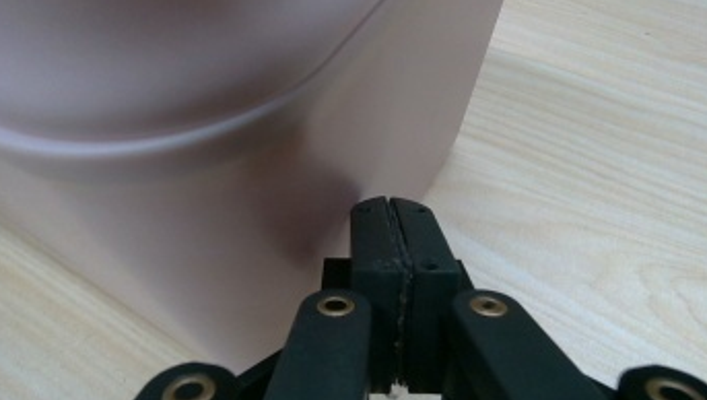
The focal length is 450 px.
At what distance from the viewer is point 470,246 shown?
185 mm

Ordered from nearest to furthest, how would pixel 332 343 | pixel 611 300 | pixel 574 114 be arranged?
pixel 332 343 < pixel 611 300 < pixel 574 114

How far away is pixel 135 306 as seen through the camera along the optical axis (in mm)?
151

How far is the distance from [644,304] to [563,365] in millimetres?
145

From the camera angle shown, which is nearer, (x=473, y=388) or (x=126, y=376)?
(x=473, y=388)

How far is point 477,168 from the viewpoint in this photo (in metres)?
0.210

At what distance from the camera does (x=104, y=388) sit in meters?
0.147

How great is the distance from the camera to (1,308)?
6.33 inches

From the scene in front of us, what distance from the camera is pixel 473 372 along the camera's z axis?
2.49 inches

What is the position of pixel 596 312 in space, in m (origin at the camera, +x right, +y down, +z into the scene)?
(0.093, 0.043, 0.171)

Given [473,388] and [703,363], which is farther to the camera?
[703,363]

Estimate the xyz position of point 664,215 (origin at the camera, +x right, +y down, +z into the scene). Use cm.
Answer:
(13.7, 0.7, 19.8)

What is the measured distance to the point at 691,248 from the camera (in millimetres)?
189

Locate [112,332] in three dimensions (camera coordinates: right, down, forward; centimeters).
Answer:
(-8.6, 4.8, 15.8)

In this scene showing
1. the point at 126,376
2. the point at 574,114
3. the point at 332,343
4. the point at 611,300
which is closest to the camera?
the point at 332,343

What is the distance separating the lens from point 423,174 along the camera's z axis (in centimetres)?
18.1

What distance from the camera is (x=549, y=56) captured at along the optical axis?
260 mm

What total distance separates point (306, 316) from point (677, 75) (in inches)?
11.01

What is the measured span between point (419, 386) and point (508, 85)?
20.2 centimetres

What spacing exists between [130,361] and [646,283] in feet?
0.644

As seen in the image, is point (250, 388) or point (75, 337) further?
point (75, 337)

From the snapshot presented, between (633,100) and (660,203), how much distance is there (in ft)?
0.224

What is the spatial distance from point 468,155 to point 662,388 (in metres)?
0.165
